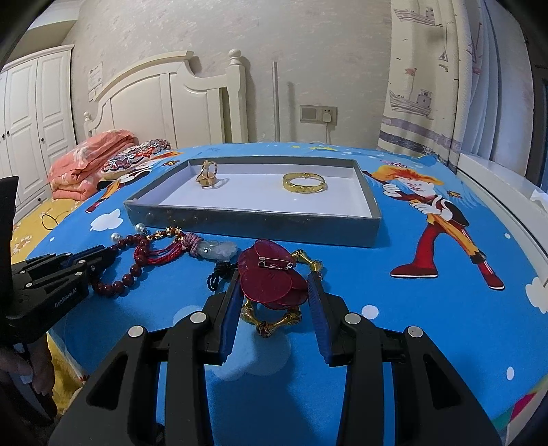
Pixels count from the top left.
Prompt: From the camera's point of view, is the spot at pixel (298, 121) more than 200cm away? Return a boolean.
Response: False

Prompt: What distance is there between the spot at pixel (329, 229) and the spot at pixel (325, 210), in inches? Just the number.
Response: 2.5

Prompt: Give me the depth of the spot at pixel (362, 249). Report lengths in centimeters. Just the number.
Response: 18.3

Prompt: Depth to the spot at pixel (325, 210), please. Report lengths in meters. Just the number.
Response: 0.236

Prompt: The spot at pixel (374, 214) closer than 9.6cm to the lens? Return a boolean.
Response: False

